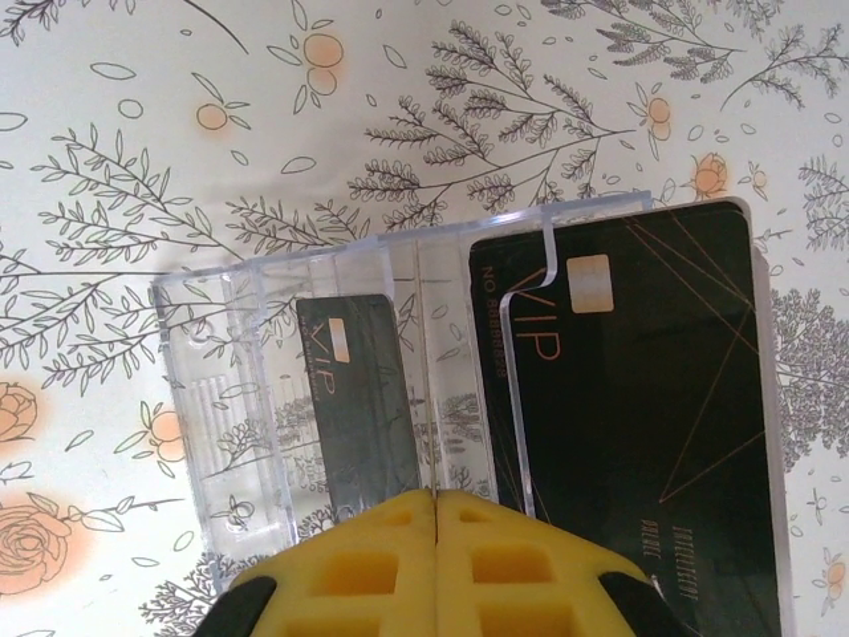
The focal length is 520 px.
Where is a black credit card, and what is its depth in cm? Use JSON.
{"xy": [638, 364], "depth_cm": 9.8}
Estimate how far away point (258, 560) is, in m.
0.172
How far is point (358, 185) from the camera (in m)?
0.177
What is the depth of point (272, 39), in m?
0.165
